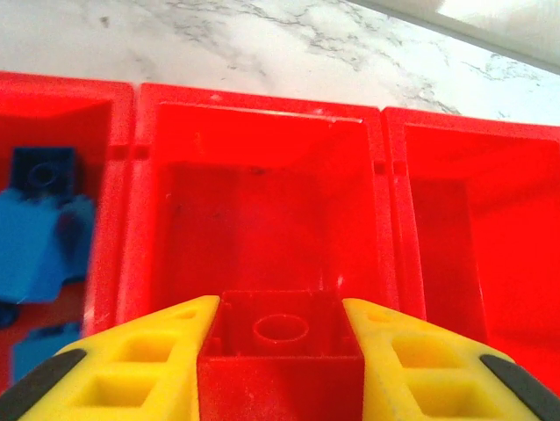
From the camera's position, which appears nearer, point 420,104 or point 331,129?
point 331,129

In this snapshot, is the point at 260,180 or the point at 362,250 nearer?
the point at 362,250

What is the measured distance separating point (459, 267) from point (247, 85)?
0.676 ft

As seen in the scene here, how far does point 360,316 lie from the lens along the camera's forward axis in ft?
0.26

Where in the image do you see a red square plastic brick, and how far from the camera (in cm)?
[280,338], 9.1 cm

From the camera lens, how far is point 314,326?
0.09m

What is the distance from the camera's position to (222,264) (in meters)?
0.22

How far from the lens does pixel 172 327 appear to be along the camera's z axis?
0.241 feet

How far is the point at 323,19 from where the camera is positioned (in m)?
0.28

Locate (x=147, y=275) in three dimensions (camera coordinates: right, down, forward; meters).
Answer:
(-0.054, 0.026, 0.138)

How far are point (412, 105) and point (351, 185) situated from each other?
0.451ft

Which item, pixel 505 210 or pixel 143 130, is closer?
pixel 143 130

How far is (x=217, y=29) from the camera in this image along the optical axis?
0.26 meters

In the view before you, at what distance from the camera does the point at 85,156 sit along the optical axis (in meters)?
0.20

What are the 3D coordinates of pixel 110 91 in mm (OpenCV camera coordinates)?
(-76, -53, 152)

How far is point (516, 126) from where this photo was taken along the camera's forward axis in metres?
0.20

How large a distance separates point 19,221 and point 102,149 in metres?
0.07

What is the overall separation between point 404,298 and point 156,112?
139 mm
